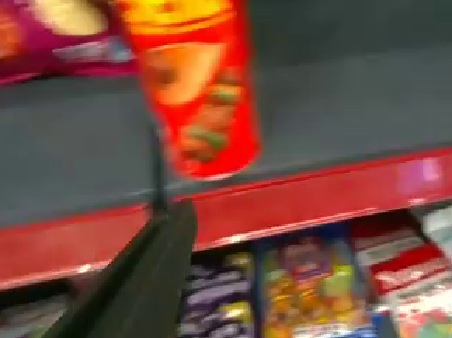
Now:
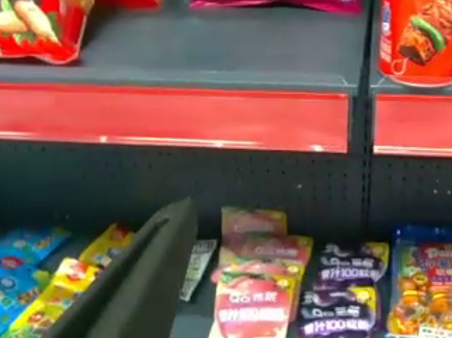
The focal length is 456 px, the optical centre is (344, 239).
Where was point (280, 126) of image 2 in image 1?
[80, 253]
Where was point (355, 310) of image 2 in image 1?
[231, 328]
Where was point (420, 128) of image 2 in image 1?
[224, 221]
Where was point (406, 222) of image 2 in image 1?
hidden
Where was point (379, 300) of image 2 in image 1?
[252, 312]
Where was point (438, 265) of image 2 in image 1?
[299, 262]
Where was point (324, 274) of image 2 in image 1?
[193, 299]
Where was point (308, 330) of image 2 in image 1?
out of view
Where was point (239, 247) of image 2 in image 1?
hidden
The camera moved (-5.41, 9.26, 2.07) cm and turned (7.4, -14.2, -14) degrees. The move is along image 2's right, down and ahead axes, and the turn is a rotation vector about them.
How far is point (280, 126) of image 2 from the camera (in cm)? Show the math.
Match in image 1: (80, 253)
Lens distortion: small
Without the rotation = (80, 253) rotated by (-7.4, 14.2, 14) degrees = (210, 262)
Disparity in y = 262 - 126 = 136 px
Pixels from centre = 262 - 239 = 23 px
Depth = (focal length × move down - pixels from centre × move ahead) / disparity = (456 × 9.26 - 23 × 2.07) / 136 = (4222.56 - 47.61) / 136 = 4174.95 / 136 = 30.7 cm
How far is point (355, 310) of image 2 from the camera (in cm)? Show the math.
Match in image 1: (231, 328)
Lens distortion: small
Without the rotation = (231, 328) rotated by (-7.4, 14.2, 14) degrees = (319, 370)
Disparity in y = 370 - 310 = 60 px
Pixels from centre = 370 - 239 = 131 px
Depth = (focal length × move down - pixels from centre × move ahead) / disparity = (456 × 9.26 - 131 × 2.07) / 60 = (4222.56 - 271.17) / 60 = 3951.39 / 60 = 65.9 cm
